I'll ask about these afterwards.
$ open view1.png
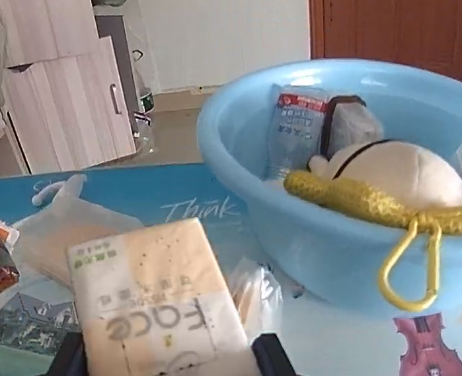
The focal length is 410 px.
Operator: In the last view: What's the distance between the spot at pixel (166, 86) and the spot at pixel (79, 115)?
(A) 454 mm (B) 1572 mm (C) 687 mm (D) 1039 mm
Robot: (C)
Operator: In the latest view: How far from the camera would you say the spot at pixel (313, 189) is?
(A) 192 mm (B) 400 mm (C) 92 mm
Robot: (A)
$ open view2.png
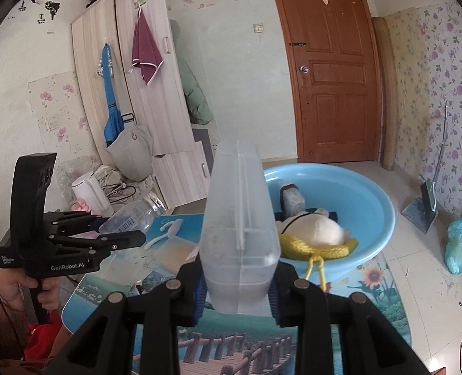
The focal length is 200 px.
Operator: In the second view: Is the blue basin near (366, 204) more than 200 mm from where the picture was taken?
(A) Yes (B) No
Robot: (A)
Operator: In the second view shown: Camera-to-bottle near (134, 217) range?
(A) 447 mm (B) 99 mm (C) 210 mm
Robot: (C)
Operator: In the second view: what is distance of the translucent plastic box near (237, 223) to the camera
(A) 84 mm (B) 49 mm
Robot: (A)
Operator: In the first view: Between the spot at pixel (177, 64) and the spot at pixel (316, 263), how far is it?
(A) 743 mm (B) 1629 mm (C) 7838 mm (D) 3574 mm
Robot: (B)
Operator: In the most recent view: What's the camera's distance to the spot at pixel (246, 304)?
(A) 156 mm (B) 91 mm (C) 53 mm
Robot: (B)
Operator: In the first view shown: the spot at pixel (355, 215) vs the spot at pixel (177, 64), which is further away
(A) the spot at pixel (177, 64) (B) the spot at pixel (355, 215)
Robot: (A)
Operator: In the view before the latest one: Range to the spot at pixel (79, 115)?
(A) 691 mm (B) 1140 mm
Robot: (B)
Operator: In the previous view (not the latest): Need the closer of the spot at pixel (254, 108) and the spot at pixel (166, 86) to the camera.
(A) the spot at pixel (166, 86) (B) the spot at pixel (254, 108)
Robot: (B)
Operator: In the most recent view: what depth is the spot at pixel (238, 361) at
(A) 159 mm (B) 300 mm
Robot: (A)
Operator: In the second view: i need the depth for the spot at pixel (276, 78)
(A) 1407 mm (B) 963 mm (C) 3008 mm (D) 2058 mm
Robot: (A)
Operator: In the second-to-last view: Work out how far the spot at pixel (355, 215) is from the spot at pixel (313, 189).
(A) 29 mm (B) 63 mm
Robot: (A)
